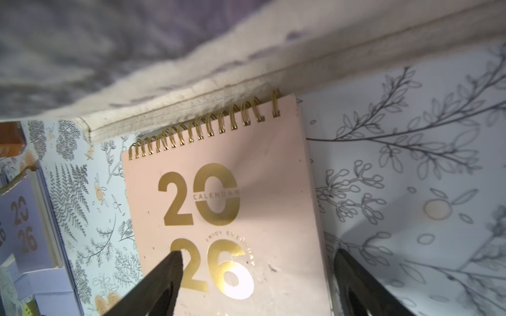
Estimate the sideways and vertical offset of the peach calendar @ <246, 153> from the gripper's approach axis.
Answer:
0.006m to the left / 0.046m up
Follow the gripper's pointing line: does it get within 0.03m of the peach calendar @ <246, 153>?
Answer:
No
